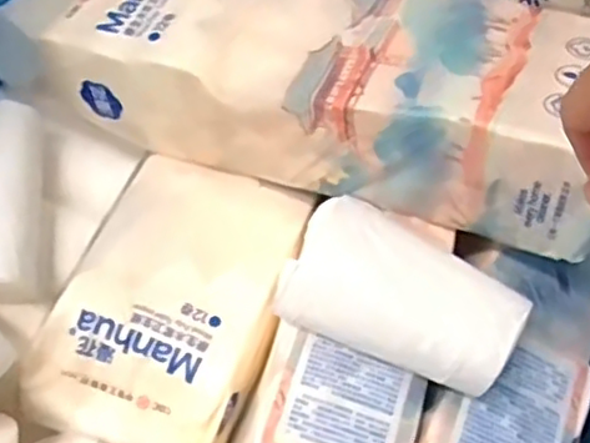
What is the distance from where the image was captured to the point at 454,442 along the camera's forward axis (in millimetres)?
435

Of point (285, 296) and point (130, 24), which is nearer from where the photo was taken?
point (285, 296)

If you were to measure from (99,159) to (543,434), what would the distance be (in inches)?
14.24

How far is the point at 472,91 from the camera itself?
17.24 inches

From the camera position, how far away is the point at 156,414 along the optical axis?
0.495 metres

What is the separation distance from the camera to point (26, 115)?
526 mm

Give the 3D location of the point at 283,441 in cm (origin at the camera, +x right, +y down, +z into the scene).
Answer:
(-0.6, 12.5, 42.7)

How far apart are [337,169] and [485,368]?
16.2 centimetres

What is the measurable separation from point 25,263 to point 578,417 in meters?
0.365

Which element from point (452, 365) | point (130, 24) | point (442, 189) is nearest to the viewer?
point (452, 365)

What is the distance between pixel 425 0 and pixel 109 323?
0.967 ft

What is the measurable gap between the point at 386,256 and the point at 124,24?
0.784 ft

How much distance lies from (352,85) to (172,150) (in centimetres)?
16.1

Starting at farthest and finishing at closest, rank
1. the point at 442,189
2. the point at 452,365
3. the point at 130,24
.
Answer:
the point at 130,24 → the point at 442,189 → the point at 452,365

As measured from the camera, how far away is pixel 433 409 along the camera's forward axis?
1.463 feet

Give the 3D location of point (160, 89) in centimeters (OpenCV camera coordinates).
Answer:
(-8.8, -8.6, 50.4)

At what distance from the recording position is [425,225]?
1.621ft

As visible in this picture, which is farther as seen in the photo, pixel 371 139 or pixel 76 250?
pixel 76 250

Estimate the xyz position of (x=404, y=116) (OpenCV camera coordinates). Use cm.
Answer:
(6.3, -6.0, 43.5)

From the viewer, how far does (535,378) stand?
1.526 feet

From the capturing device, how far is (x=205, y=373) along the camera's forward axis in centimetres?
48.8

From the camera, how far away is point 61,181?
55.7cm
